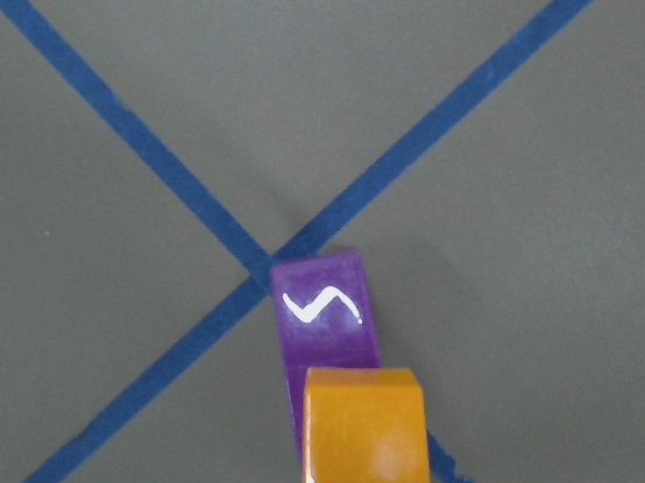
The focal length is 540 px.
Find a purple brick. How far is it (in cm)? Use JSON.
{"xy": [320, 292], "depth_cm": 16.7}
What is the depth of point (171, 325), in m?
0.202
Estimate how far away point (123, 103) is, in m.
0.198
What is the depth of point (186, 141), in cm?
19.8
